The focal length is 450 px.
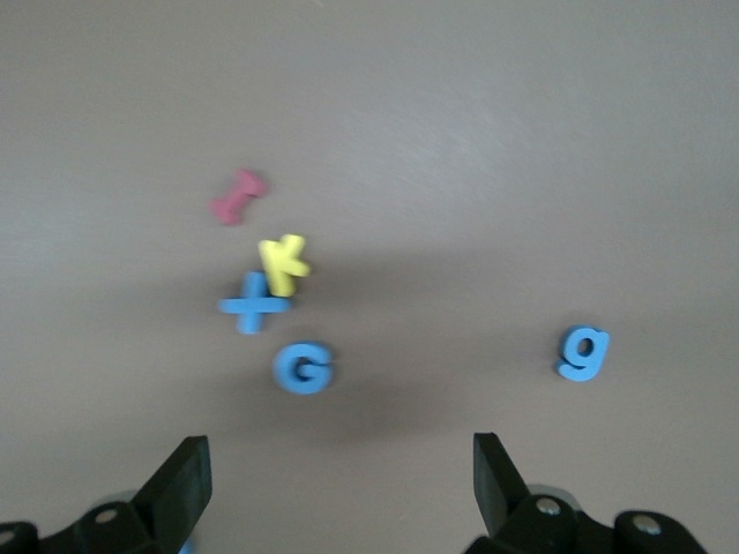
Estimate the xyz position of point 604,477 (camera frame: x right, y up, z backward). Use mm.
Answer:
(152, -130, -290)

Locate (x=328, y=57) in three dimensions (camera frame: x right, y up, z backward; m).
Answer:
(-0.025, 0.128, -0.257)

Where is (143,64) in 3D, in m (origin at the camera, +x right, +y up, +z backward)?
(-0.134, 0.126, -0.260)

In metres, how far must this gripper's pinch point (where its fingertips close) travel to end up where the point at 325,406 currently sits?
0.13

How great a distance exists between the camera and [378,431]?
289 millimetres

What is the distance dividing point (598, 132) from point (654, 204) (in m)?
0.06

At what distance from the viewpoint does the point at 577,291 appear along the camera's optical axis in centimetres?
27.3

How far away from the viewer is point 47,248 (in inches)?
10.89

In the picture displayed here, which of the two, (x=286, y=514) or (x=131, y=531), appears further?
(x=286, y=514)

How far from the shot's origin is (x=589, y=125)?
0.850 ft

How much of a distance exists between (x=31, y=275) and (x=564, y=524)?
32.0cm

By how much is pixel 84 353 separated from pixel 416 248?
0.22 meters

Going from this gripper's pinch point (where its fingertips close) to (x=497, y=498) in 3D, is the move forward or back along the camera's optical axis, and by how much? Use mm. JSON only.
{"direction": "back", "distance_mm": 44}

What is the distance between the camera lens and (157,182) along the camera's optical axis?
0.884ft

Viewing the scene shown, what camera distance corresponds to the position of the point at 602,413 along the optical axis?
0.932 ft

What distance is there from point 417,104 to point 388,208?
0.204 feet

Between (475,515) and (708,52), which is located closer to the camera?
(708,52)

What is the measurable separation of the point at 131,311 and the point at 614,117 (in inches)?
12.47

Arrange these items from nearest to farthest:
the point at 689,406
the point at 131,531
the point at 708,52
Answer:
1. the point at 131,531
2. the point at 708,52
3. the point at 689,406

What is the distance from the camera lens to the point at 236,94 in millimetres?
261

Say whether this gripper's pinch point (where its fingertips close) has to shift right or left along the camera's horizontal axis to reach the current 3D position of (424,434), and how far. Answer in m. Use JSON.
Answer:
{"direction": "right", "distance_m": 0.045}

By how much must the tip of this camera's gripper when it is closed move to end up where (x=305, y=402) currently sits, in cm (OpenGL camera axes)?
(-3.2, -2.0, -12.4)

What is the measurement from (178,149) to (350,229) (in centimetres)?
11.3

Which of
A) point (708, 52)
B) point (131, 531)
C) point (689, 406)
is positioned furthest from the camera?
point (689, 406)

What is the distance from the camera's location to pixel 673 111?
0.26 metres

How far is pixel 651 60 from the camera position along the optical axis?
0.830ft

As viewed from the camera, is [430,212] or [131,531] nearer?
[131,531]
